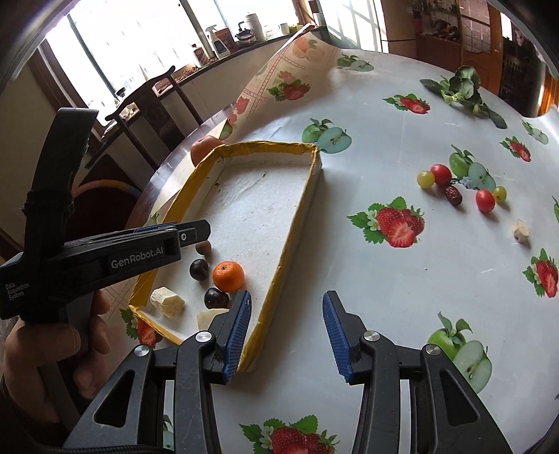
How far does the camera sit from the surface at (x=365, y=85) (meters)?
Its depth is about 0.335 meters.

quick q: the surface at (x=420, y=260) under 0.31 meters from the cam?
yes

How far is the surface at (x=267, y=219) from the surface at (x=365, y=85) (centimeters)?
About 35.2 centimeters, straight-line.

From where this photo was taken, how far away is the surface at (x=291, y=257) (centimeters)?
23.2 centimeters from the camera.

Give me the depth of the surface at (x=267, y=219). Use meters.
About 0.279 meters.

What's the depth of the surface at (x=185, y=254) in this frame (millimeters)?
About 287 millimeters from the camera.

